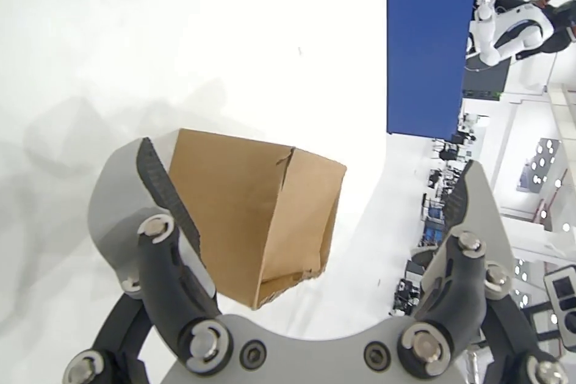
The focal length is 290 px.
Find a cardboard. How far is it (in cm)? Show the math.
Position in the image: (263, 204)
Edges: (231, 298), (262, 141)
Size in pixels = √((262 - 231)² + (298 - 141)²) = 160 px
Physical size ≈ 7.9 cm
Depth = focal length × physical size / size in pixels = 290 × 7.9 / 160 = 14.3 cm
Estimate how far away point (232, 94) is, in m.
0.212
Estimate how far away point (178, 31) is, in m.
0.164
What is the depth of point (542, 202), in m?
5.690
